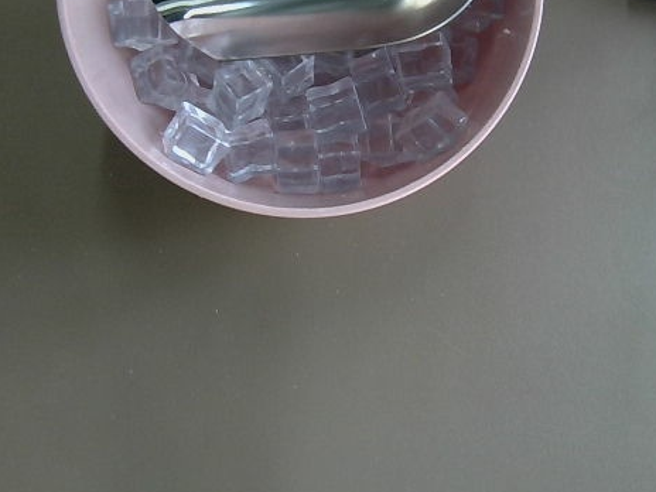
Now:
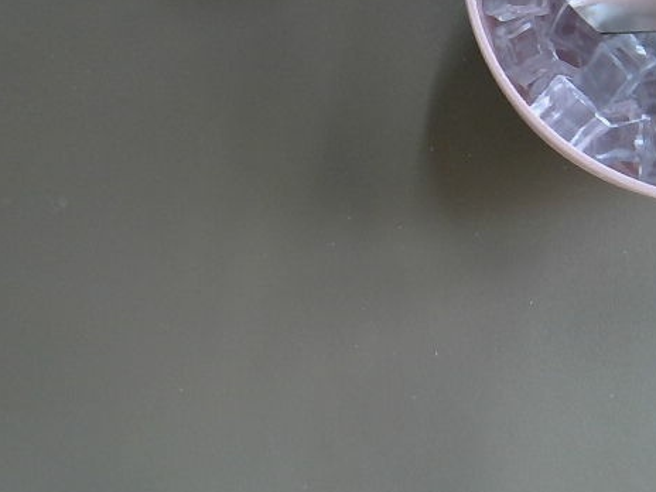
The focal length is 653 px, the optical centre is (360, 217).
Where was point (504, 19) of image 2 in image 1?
[141, 48]
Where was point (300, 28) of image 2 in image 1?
out of view
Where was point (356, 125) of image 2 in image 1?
[34, 156]
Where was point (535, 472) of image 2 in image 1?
[233, 469]
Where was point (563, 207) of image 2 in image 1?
[240, 218]
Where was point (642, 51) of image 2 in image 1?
[260, 75]
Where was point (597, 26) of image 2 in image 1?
[212, 54]
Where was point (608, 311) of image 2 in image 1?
[287, 310]
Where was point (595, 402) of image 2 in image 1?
[282, 395]
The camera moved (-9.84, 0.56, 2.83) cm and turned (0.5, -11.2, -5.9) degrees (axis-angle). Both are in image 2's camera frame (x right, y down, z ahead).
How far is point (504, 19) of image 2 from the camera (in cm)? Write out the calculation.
In image 1: (141, 48)
Lens distortion: small
With the camera's turn undone = (141, 48) rotated by (-0.5, 11.2, 5.9) degrees = (293, 47)
Parallax in x = 293 - 504 = -211 px
Pixels from centre = 293 - 360 = -67 px
Depth = (focal length * move right - pixels from centre * move ahead) / parallax = (653 * (-9.84) - (-67) * 2.83) / (-211) = (-6425.52 - (-189.61)) / (-211) = -6235.91 / (-211) = 29.6 cm
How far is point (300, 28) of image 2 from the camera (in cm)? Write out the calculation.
In image 1: out of view, so can't triangulate
Estimated depth ~ 36.4 cm
